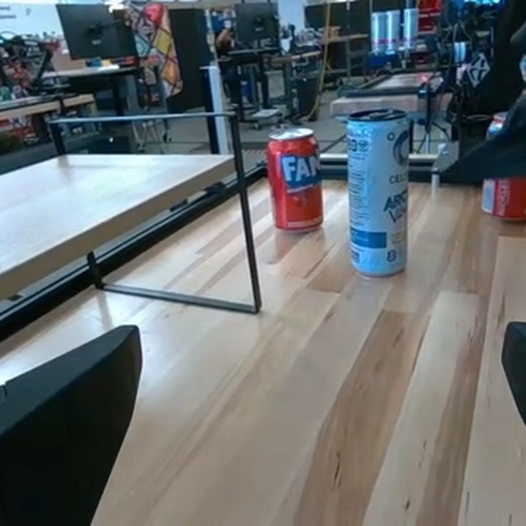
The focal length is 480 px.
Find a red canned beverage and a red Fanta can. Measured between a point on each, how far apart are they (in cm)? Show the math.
Red canned beverage: at (294, 176), depth ≈ 57.3 cm
Red Fanta can: at (507, 195), depth ≈ 56.0 cm
Gap across the image ≈ 25.5 cm
Depth gap = 57.3 - 56.0 = 1.3 cm
Total distance = √(gap across the image² + depth gap²) = √(25.5² + 1.3²) = 25.5 cm
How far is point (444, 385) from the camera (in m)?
0.330
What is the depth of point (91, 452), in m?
0.084
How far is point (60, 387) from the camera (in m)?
0.075
